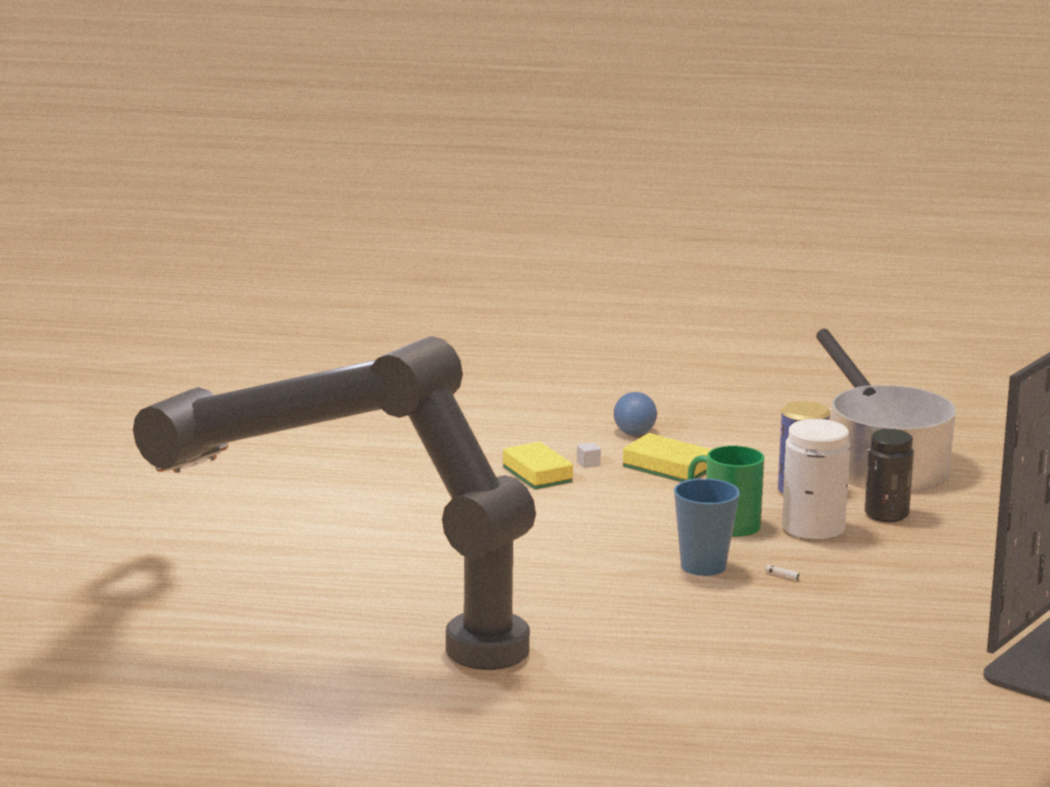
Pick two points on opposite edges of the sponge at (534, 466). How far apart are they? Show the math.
Physical size ≈ 8.5 cm
Edge pixels: (508, 471), (567, 460)
Size in pixels = √((567 − 508)² + (471 − 460)²) = 60 px
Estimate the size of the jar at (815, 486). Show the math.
Physical size ≈ 15.8 cm
Edge pixels: (812, 540), (819, 419)
Size in pixels = √((819 − 812)² + (540 − 419)²) = 121 px
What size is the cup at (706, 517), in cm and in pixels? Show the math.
Physical size ≈ 12.6 cm
Edge pixels: (706, 478), (706, 575)
Size in pixels = 575 − 478 = 97 px
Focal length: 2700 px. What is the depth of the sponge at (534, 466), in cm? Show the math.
Distance from the camera = focal length × physical size / size in pixels = 2700 × 8.5 / 60 = 382.5 cm
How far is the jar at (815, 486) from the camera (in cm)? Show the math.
Distance from the camera = focal length × physical size / size in pixels = 2700 × 15.8 / 121 = 352.6 cm
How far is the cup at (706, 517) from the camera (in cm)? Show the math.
Distance from the camera = focal length × physical size / size in pixels = 2700 × 12.6 / 97 = 350.7 cm
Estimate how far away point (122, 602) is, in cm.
331.9
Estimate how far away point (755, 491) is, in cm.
352.5
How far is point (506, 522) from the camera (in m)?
3.108
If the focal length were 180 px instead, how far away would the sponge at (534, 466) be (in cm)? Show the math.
Distance from the camera = focal length × physical size / size in pixels = 180 × 8.5 / 60 = 25.5 cm
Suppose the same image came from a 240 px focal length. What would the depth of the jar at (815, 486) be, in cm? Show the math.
Distance from the camera = focal length × physical size / size in pixels = 240 × 15.8 / 121 = 31.3 cm
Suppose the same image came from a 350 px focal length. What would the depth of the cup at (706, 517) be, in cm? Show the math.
Distance from the camera = focal length × physical size / size in pixels = 350 × 12.6 / 97 = 45.5 cm
